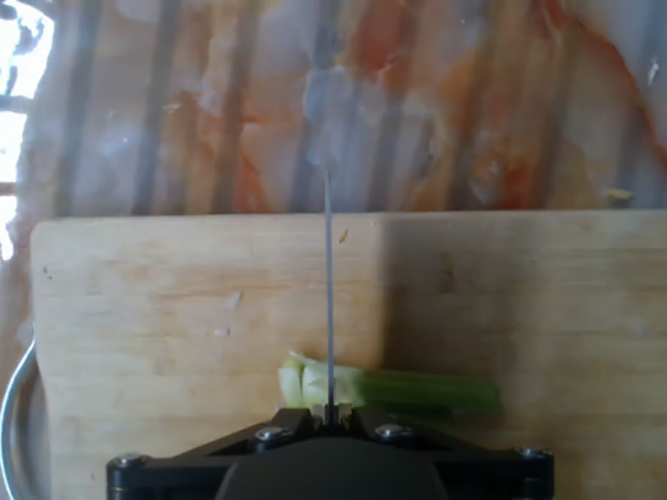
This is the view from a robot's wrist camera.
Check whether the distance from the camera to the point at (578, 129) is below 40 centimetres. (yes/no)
yes
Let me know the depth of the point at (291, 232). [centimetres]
Looks like 30.4 centimetres.
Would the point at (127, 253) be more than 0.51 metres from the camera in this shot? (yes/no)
no
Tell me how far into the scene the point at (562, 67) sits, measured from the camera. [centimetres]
About 31.0 centimetres from the camera.
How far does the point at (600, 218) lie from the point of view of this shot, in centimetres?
Depth: 29.9 centimetres.
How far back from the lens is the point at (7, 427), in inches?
13.1 inches or so.
